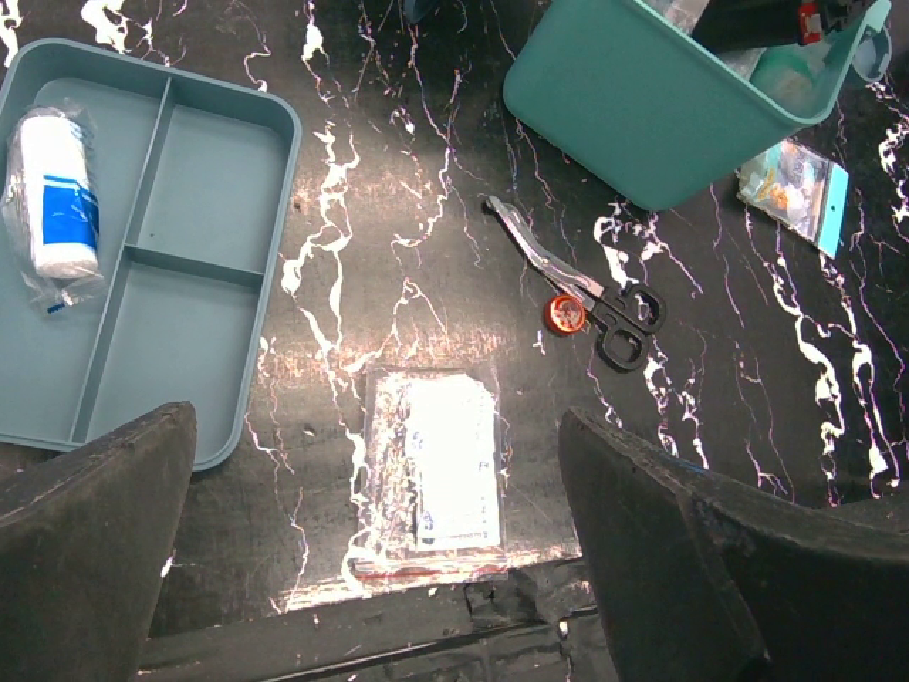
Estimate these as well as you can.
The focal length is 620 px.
In this wrist-cam shot, is the white bandage roll on the left or the right side of the fingers? Left.
Which side of the fingers is the blue-teal divided plastic tray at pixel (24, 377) on, and how far over, in cm? Left by 18.2 cm.
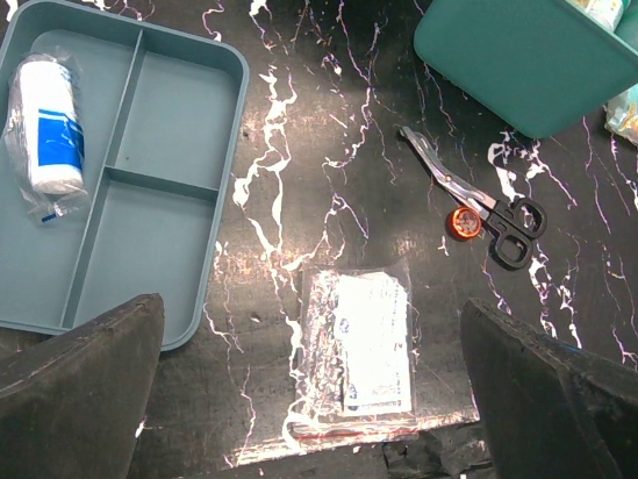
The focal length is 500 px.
In this wrist-cam shot, is the white bandage roll on the left or the right side of the fingers? Left.
Which side of the fingers is the blue-teal divided plastic tray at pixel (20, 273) on, and how far over, in cm? Left by 18.5 cm.
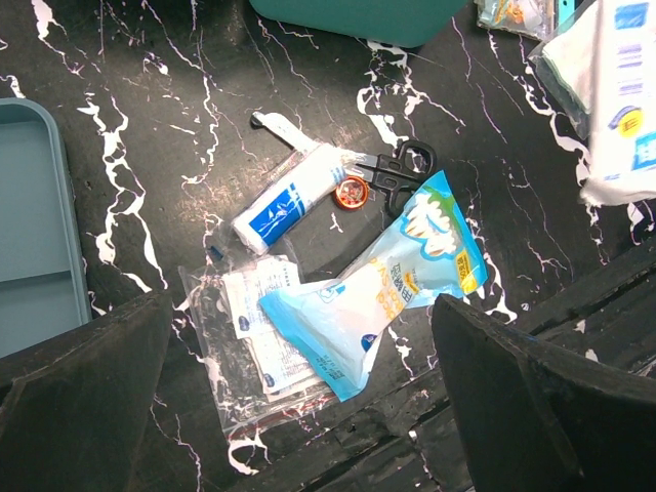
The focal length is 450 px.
In this wrist-cam shot, is the blue pouch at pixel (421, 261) on the left or the right side of the fingers? Right.
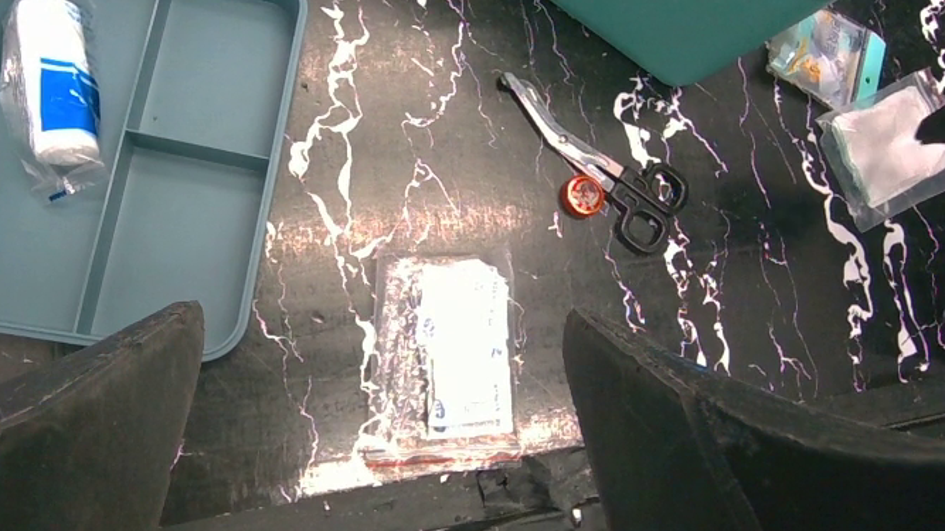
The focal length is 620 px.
In this wrist-cam shot, is the white bandage roll at pixel (61, 95) on the left or the right side of the fingers? Left.
